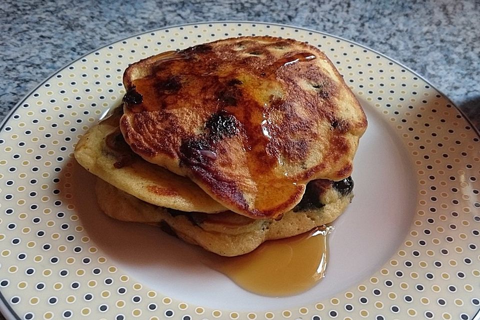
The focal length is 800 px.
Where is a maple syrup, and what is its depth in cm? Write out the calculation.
Location: (278, 265)
Endpoints: (205, 264), (327, 255)
Size in pixels = sqrt((327 - 205)^2 + (264 - 255)^2) = 122 px
Physical size: about 5.2 cm
Distance from the camera = focal length * physical size / size in pixels = 800 * 5.2 / 122 = 34.1 cm
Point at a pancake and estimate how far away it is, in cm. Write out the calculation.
Location: (231, 222)
Endpoints: (107, 214), (343, 210)
Size in pixels = sqrt((343 - 107)^2 + (214 - 210)^2) = 236 px
Physical size: about 10.1 cm
Distance from the camera = focal length * physical size / size in pixels = 800 * 10.1 / 236 = 34.2 cm
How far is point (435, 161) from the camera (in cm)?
38.0
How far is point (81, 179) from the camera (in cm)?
36.1
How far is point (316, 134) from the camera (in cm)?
34.5
